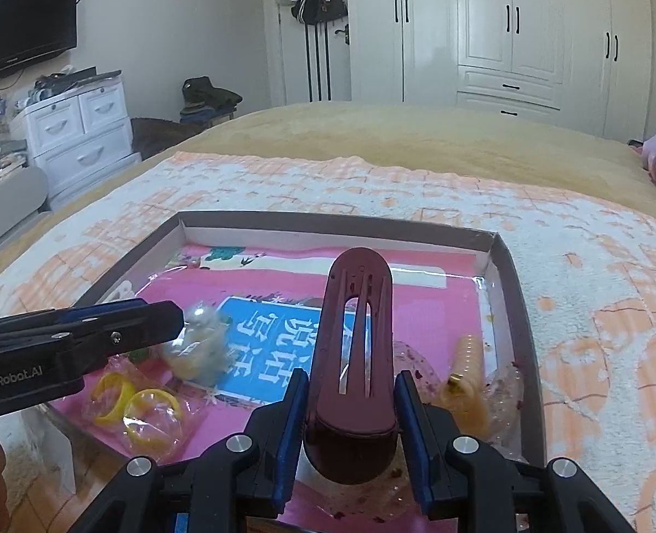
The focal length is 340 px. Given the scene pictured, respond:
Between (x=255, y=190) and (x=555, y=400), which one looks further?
(x=255, y=190)

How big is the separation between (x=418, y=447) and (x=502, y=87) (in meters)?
2.604

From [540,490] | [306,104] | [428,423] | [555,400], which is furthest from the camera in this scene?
[306,104]

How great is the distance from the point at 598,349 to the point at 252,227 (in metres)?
0.301

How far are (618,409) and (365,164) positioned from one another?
442 mm

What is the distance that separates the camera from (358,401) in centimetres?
9.9

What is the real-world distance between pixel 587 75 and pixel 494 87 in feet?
2.514

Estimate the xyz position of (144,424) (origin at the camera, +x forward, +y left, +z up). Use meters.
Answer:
(0.150, 0.103, -0.083)

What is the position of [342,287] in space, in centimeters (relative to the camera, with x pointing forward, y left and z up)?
(15.4, -0.6, -0.9)

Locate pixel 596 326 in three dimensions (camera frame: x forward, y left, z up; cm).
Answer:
(18.8, -19.8, -4.0)

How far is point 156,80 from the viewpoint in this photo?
1.763 m

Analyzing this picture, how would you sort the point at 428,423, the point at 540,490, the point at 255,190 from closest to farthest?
the point at 540,490 < the point at 428,423 < the point at 255,190

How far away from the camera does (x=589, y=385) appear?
151mm

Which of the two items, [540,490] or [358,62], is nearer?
[540,490]

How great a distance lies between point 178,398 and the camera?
170 mm

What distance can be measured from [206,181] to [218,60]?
2.431m

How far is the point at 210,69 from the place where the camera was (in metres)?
2.208

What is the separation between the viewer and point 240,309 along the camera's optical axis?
239mm

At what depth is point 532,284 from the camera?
0.236 m

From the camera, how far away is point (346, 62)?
2.644 meters

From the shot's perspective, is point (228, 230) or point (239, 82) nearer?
point (228, 230)

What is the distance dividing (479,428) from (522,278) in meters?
0.167

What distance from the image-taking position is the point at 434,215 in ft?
1.104
